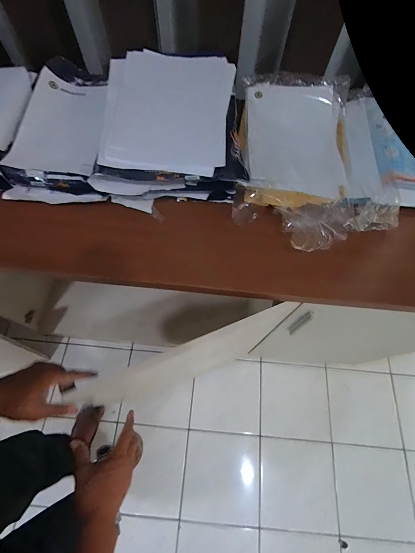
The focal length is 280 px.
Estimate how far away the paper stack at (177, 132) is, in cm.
60.1
